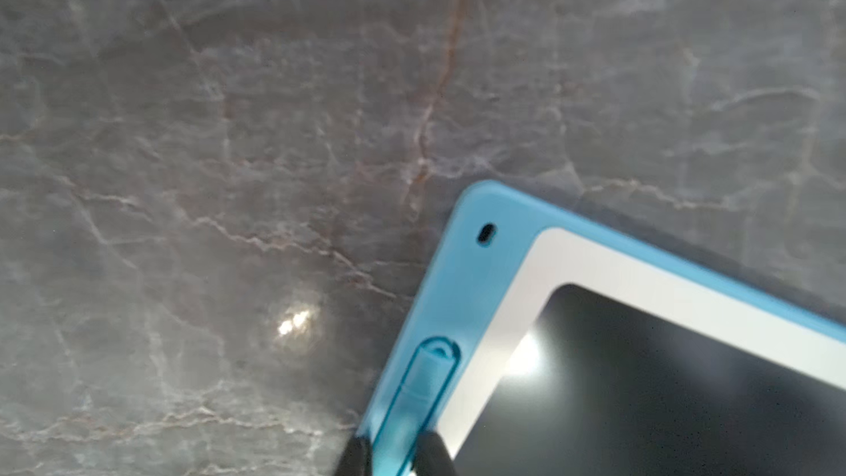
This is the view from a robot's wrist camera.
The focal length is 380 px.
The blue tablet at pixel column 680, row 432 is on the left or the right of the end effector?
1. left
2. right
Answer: 2
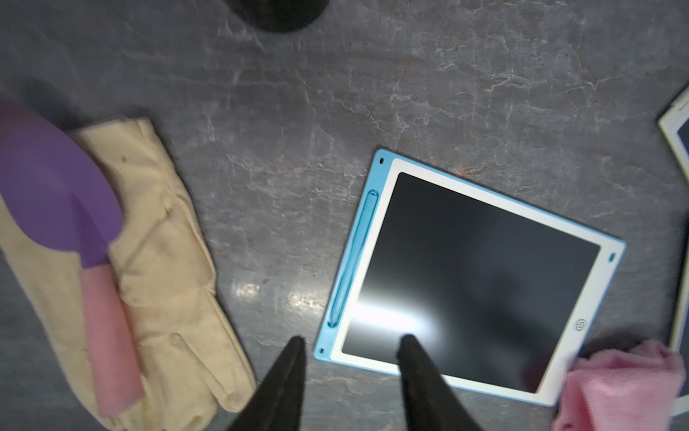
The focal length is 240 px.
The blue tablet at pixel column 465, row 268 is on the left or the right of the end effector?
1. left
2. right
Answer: 2
